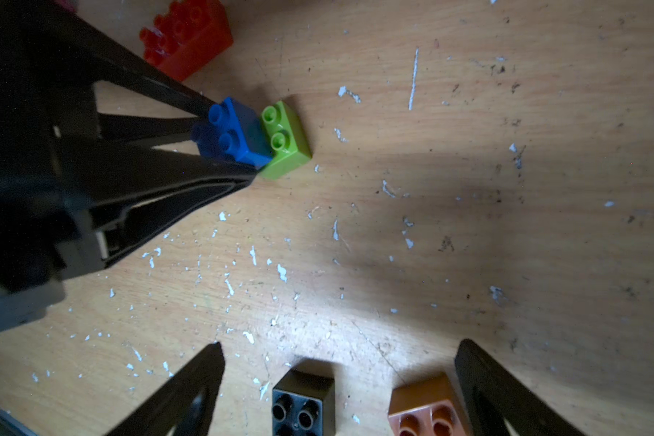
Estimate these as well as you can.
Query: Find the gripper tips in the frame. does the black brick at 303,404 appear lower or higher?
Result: The black brick at 303,404 is lower in the frame.
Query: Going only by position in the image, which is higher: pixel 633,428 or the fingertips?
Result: The fingertips are higher in the image.
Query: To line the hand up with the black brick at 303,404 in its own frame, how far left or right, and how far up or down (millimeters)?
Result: You'd move 17 millimeters left and 57 millimeters down.
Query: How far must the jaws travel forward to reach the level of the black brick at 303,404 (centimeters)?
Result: About 1.3 centimeters along the axis.
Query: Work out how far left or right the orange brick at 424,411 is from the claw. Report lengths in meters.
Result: Roughly 0.042 meters right.
